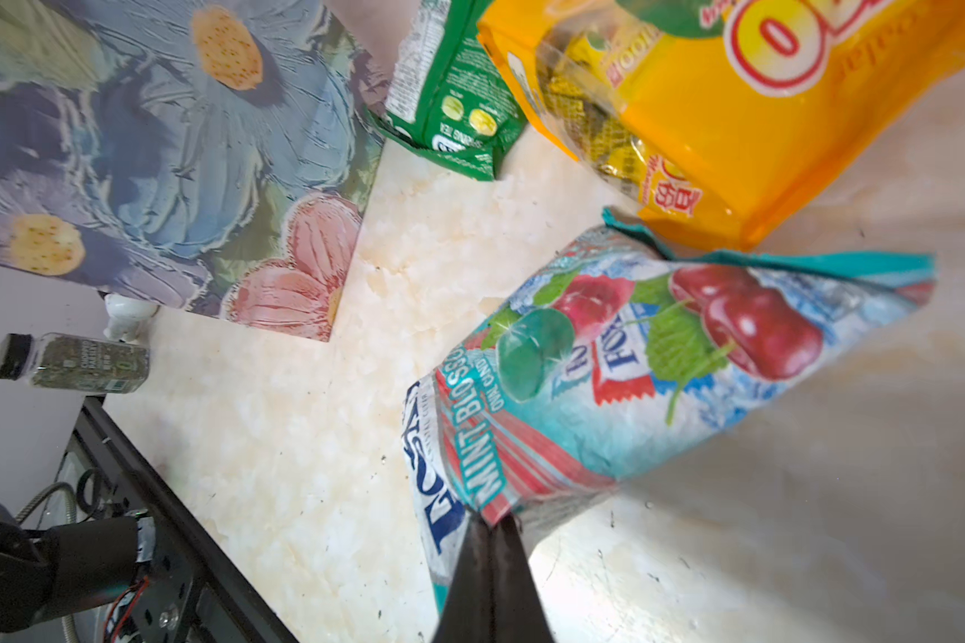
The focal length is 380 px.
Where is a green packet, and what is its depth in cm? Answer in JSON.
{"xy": [456, 117], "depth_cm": 23.3}
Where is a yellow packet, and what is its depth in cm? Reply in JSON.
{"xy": [720, 105], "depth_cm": 11.7}
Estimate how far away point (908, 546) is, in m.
0.119
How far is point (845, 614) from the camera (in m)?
0.123
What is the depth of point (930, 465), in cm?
12.1
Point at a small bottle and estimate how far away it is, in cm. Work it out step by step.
Position in the image: (57, 361)
Opposite edges: (69, 388), (75, 336)
Span in the image = sqrt((75 - 69)**2 + (388 - 336)**2) = 52 px
Actual span ~ 5.2 cm
Distance = focal length * actual span / span in the image = 380 * 5.2 / 52 = 38.0 cm
